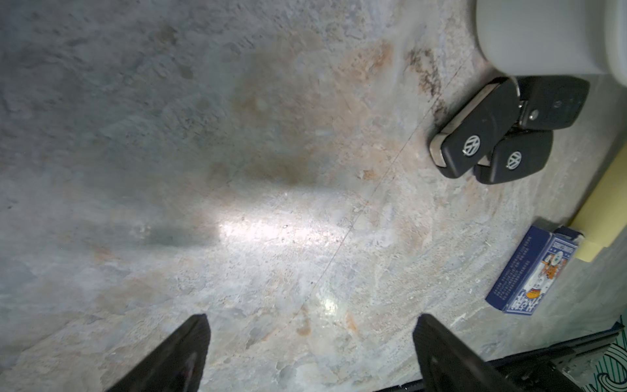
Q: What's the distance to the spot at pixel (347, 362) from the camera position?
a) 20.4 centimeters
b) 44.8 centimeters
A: a
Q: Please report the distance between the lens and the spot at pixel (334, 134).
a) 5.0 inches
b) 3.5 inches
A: a
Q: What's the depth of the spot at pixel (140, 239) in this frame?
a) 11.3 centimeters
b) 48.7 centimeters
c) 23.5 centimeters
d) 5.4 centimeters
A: a
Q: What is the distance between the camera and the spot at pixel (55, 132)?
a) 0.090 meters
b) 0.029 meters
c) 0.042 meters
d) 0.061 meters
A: a
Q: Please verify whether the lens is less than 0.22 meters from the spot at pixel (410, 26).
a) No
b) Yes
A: b
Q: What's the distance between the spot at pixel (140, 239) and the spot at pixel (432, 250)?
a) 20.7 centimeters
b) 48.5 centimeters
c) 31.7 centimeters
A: a
